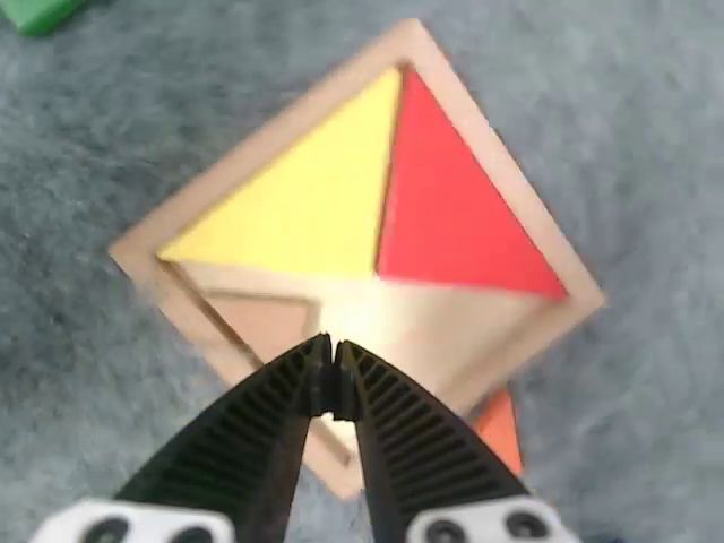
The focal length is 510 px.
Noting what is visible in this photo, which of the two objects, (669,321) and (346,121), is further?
(669,321)

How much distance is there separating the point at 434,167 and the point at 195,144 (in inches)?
3.12

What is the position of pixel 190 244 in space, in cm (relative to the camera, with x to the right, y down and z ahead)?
(-5.9, -0.9, 16.4)

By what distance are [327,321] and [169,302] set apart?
53 millimetres

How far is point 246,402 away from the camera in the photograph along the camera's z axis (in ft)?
0.335

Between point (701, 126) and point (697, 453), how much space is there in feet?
0.435

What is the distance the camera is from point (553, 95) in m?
0.180

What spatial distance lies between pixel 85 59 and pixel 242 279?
0.085 meters

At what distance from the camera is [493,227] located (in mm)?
175

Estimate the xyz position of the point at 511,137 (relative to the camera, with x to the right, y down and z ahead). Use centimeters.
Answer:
(4.9, -4.7, 18.0)

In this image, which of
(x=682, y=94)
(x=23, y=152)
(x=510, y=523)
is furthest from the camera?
(x=682, y=94)

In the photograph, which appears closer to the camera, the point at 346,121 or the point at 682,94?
the point at 346,121

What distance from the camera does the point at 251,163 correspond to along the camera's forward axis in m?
0.163

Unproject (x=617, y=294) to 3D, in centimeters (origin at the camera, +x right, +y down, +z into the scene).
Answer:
(9.3, 0.9, 19.6)

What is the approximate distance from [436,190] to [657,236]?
0.091m

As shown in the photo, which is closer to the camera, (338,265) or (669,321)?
(338,265)

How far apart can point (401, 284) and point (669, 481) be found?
0.144 meters

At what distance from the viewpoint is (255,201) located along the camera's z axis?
16.4cm

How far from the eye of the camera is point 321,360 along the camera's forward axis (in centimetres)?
11.8

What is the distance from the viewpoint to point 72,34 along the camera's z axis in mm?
160

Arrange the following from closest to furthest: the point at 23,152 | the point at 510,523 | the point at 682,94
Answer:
the point at 510,523
the point at 23,152
the point at 682,94

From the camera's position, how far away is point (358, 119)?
0.540 feet

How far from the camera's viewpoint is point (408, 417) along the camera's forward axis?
0.325 ft
